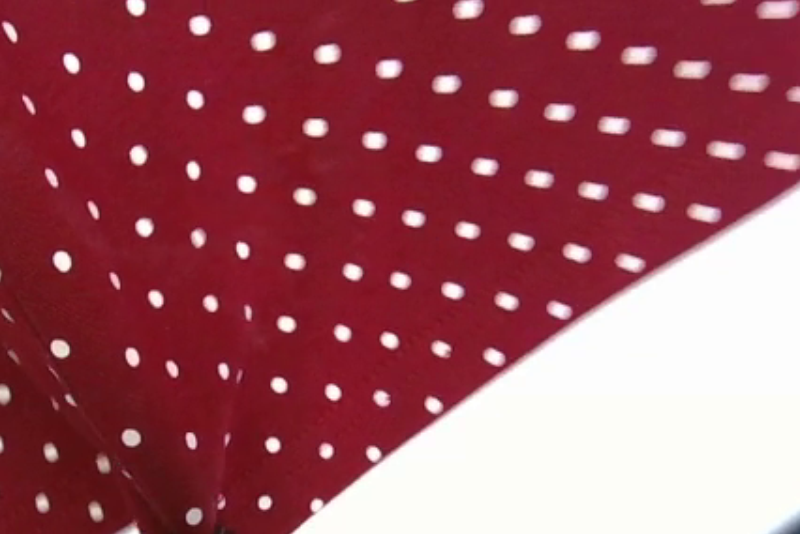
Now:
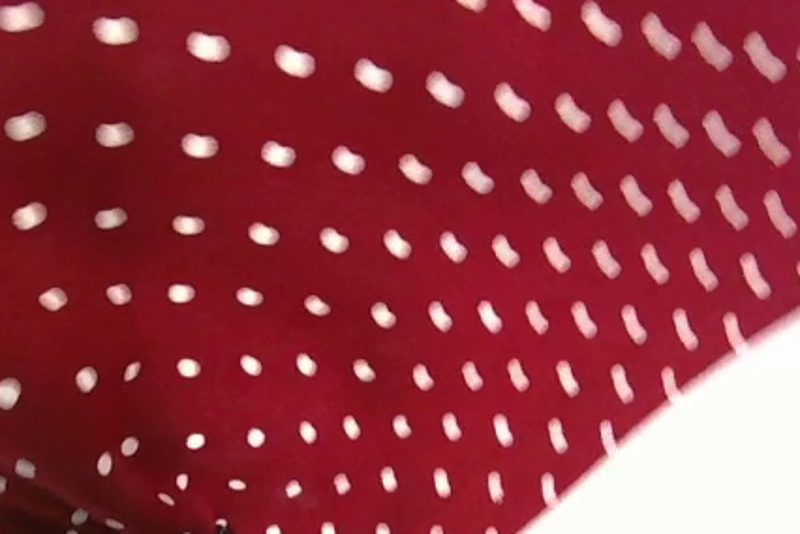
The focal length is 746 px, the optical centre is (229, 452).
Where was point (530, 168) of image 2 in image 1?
out of view
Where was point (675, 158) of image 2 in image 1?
out of view
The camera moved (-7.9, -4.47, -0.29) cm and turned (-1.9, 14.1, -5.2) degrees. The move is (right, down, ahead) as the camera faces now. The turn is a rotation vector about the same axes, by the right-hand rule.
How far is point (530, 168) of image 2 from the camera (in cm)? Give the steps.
Match in image 1: out of view, so can't triangulate
Depth ≈ 14.6 cm
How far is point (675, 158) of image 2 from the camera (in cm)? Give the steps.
Match in image 1: out of view, so can't triangulate
Depth ≈ 15.3 cm
